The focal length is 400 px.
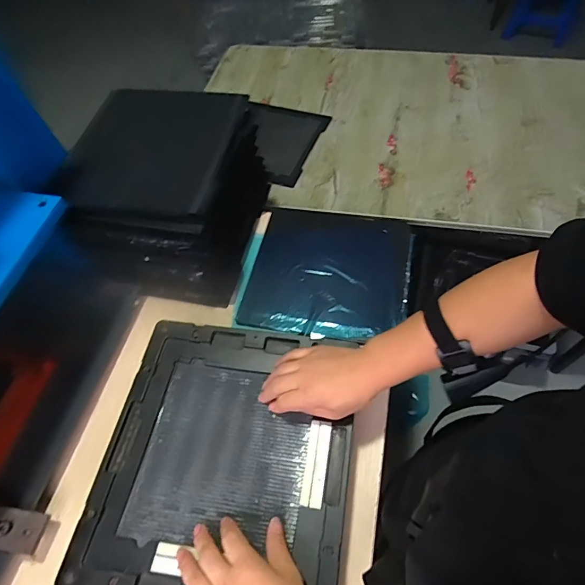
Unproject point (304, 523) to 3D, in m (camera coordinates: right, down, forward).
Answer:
(0.014, 0.238, 0.430)

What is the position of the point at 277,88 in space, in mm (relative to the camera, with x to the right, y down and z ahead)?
(-35, -516, 1006)

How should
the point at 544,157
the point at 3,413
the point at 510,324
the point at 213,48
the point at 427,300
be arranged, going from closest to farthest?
the point at 510,324 → the point at 3,413 → the point at 544,157 → the point at 213,48 → the point at 427,300

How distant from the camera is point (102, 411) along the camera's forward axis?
589 mm

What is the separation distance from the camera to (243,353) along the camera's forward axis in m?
0.532

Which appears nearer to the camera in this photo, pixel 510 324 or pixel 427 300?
pixel 510 324

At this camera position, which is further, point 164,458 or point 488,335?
point 164,458

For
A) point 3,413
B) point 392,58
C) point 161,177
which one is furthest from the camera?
point 392,58

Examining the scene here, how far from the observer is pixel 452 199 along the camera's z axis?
2.498 ft

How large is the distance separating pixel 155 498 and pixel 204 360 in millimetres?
155

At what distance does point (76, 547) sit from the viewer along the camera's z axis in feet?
1.454

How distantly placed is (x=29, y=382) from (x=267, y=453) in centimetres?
33.3

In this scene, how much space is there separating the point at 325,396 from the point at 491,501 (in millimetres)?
183

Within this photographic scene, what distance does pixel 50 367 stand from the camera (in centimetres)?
58.6

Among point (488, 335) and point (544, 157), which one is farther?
point (544, 157)

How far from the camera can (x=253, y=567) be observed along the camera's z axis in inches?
14.47

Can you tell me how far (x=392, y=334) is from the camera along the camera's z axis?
0.436m

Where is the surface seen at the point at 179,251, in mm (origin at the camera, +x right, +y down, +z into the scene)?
(-148, -55, 550)

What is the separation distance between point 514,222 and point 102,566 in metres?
0.778

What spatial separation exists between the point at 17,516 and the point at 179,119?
0.564 m

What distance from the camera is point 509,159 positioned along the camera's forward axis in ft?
2.670

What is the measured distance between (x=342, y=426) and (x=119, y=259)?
1.260 ft

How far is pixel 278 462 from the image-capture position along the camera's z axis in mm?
469
